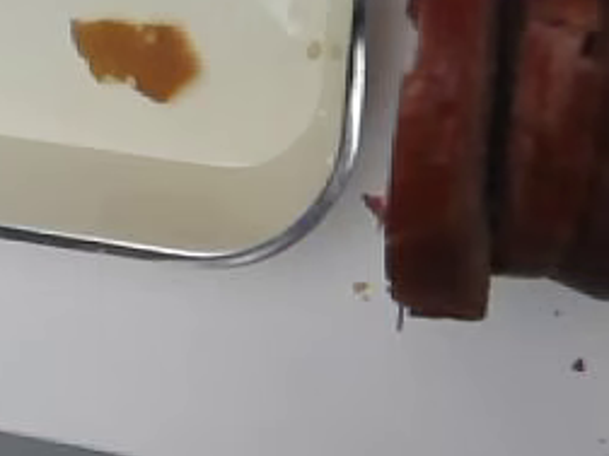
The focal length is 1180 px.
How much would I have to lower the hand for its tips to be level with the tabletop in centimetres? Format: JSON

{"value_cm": 11.0}

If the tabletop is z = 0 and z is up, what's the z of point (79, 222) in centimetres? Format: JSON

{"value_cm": 2.3}

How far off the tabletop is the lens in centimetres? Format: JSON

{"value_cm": 21.1}

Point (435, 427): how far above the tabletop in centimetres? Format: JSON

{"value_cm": 0.0}

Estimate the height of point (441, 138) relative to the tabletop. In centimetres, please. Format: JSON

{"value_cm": 7.2}

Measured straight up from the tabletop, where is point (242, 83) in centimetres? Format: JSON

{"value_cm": 0.0}

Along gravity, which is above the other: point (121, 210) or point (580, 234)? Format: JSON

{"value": "point (580, 234)"}

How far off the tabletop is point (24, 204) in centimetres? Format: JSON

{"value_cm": 2.0}

